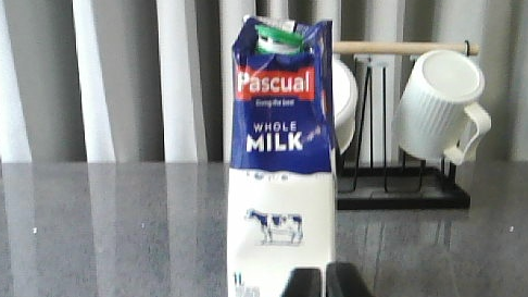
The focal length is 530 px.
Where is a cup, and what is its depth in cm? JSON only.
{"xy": [437, 107], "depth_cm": 53.9}
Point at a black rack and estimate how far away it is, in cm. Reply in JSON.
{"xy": [409, 185], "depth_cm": 66.8}
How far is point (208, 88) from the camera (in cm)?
76.1
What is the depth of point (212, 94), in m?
0.77
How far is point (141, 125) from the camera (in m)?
0.77
